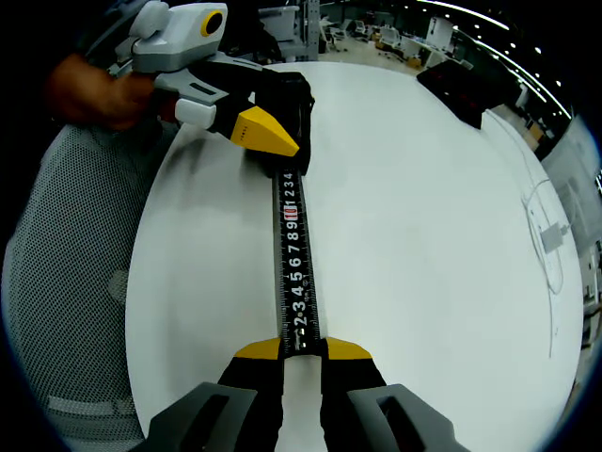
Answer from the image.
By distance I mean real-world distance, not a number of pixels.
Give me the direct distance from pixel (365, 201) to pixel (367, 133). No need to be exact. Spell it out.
Eleven centimetres.

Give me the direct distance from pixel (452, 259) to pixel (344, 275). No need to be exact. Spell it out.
Eleven centimetres.

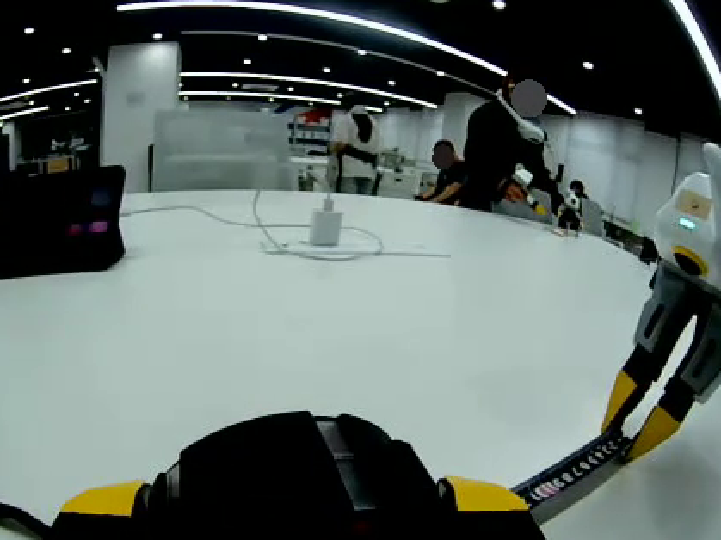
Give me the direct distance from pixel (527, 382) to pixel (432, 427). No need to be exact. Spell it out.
Twelve centimetres.

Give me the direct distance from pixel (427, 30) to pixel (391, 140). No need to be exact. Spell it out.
Two hundred forty-four centimetres.

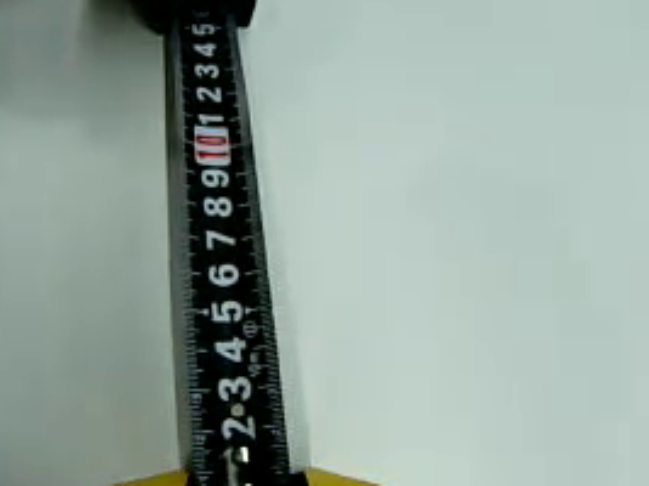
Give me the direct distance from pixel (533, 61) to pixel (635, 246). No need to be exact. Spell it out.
Eight centimetres.

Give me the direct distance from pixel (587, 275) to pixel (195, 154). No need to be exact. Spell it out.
Fourteen centimetres.

